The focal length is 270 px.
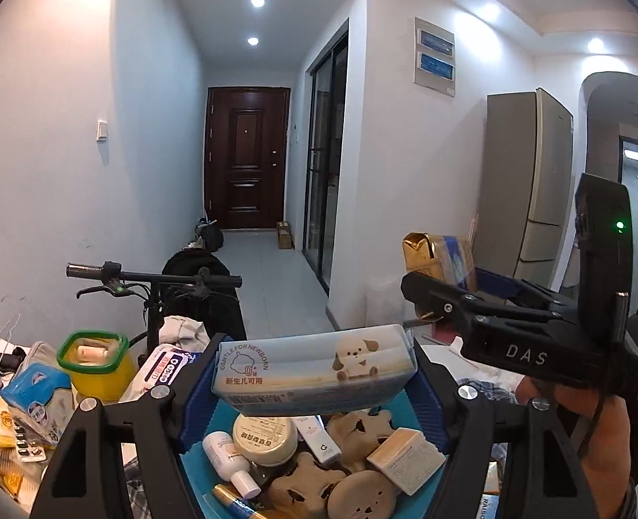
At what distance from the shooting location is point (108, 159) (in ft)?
2.983

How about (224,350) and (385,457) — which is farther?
(385,457)

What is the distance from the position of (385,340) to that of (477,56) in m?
2.150

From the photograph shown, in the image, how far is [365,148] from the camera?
54.04 inches

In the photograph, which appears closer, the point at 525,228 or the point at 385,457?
the point at 385,457

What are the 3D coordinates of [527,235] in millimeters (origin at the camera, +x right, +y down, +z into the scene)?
(1240, -152, 1275)

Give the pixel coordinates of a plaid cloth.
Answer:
(488,388)

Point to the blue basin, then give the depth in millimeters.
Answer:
(199,470), 209 millimeters

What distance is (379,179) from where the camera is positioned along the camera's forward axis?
1448mm

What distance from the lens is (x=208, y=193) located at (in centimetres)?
365.1

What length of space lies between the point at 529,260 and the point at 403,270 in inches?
33.65

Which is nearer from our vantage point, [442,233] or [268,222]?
[442,233]

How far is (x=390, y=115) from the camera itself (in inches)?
52.42

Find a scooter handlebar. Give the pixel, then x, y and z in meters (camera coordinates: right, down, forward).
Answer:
(150, 275), at (-0.424, 0.040, 0.594)

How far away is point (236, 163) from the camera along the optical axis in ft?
11.871

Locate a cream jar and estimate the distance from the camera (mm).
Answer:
(265, 437), 243 mm

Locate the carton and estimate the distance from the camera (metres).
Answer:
[436, 256], 0.164 metres

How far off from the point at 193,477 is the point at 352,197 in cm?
147.4

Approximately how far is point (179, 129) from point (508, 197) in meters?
2.696

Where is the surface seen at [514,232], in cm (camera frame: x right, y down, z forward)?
(120.6, -17.3, 136.6)

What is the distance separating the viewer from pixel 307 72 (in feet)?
8.532

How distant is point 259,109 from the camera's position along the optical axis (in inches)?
134.70

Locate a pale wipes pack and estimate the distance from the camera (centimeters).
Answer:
[315,373], 8.9 centimeters
